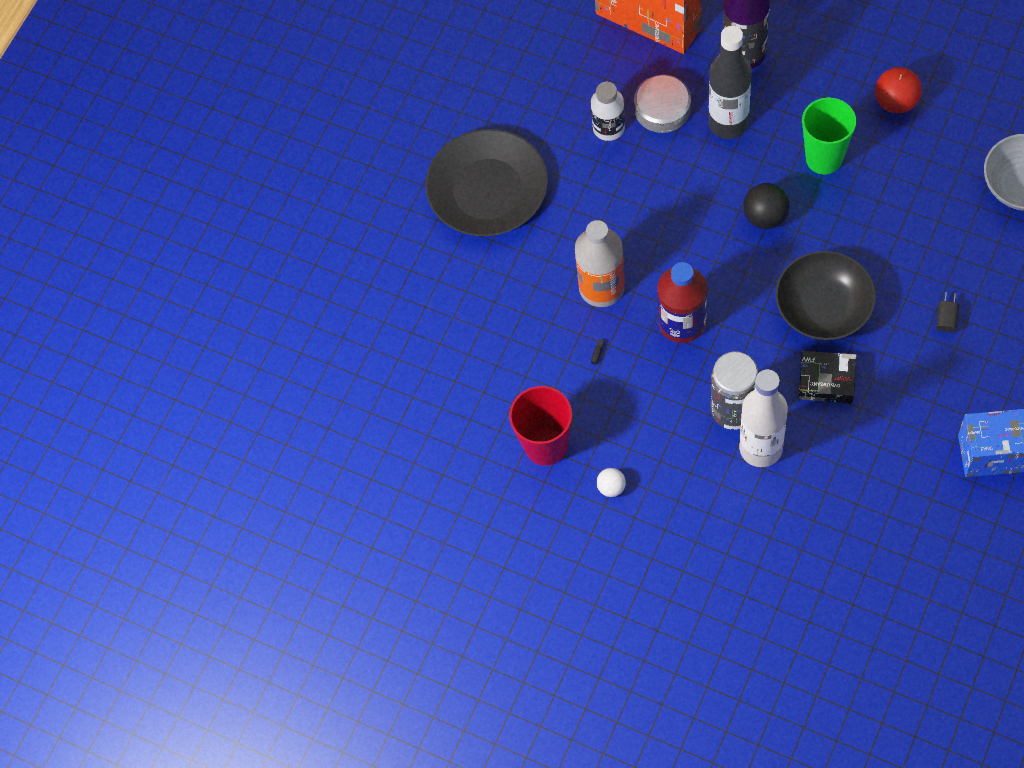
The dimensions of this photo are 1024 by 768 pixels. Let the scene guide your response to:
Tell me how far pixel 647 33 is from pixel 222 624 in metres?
1.101

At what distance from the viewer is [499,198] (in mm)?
2919

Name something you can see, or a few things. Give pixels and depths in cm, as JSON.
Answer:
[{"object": "can", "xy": [662, 103], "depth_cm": 292.6}]

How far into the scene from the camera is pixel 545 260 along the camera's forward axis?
9.436 ft

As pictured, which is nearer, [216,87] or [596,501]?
[596,501]

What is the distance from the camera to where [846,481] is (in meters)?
2.701

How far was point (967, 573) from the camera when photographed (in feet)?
8.645

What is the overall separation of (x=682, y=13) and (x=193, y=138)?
30.20 inches

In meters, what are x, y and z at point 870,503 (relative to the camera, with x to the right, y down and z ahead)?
(0.490, 0.163, 2.686)

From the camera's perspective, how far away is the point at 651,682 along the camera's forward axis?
2.610 m

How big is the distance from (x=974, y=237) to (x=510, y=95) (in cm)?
72.5

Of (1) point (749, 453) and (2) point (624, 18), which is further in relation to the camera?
(2) point (624, 18)

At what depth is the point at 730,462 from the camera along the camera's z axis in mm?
2726

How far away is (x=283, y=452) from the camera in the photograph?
278.7cm

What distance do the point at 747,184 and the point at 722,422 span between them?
39.2 cm

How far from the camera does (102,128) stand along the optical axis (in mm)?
3030

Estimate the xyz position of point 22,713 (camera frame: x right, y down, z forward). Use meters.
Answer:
(-0.664, 0.447, 2.663)

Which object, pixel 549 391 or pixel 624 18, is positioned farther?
pixel 624 18
